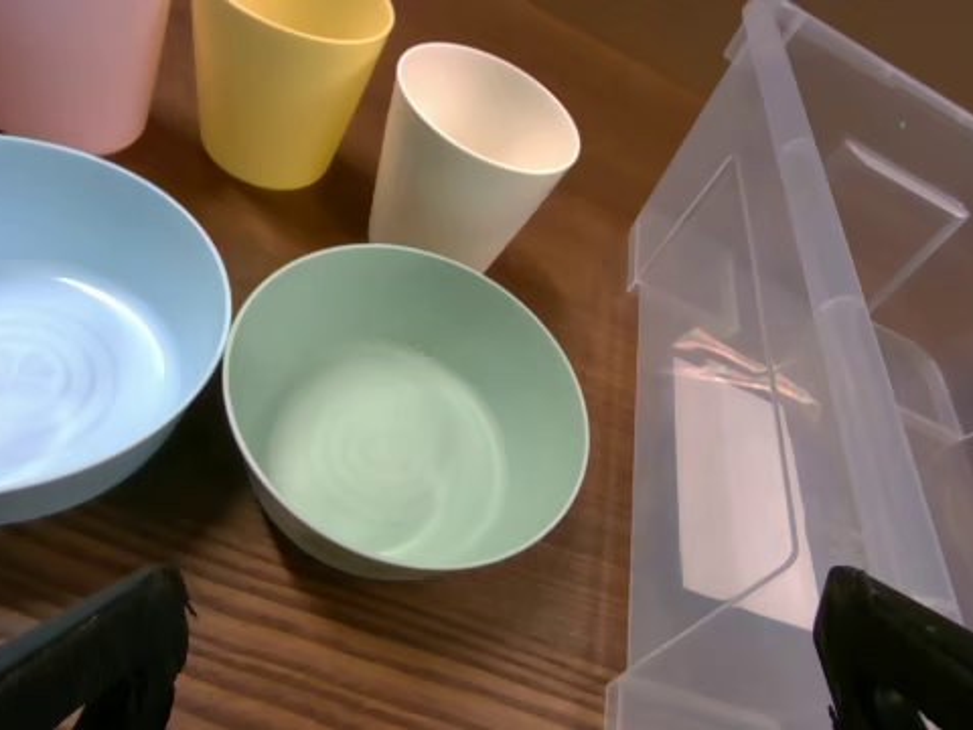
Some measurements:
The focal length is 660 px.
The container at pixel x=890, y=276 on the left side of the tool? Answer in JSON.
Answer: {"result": false}
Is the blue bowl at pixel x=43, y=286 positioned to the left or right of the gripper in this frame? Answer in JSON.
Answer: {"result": "left"}
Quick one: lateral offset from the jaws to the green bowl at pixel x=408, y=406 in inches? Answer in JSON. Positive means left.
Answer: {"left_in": 1.5}
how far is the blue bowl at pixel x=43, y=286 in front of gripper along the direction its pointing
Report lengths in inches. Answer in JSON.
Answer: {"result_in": 5.4}
